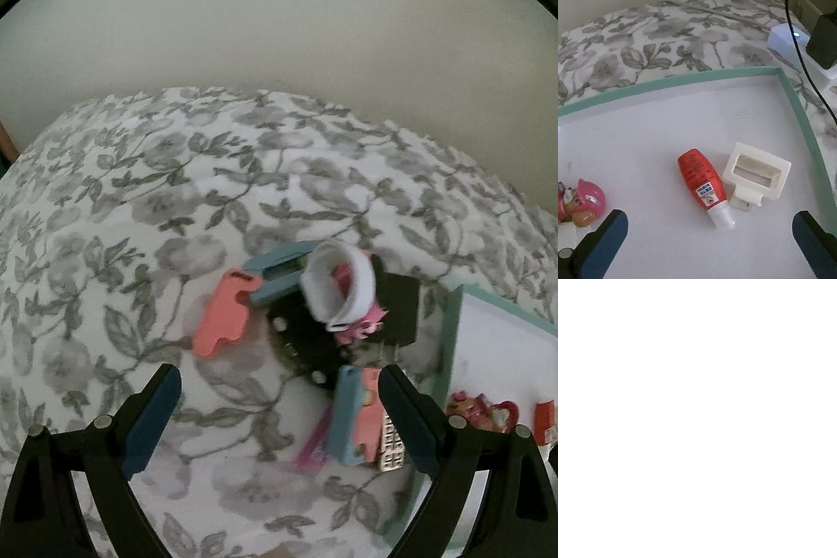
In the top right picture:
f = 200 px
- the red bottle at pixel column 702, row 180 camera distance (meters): 0.161
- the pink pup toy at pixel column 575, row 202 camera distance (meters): 0.139
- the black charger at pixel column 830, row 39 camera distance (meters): 0.166
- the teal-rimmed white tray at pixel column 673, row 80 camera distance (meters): 0.195
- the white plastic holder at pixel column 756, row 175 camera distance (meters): 0.160
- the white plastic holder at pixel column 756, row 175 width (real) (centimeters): 5.1
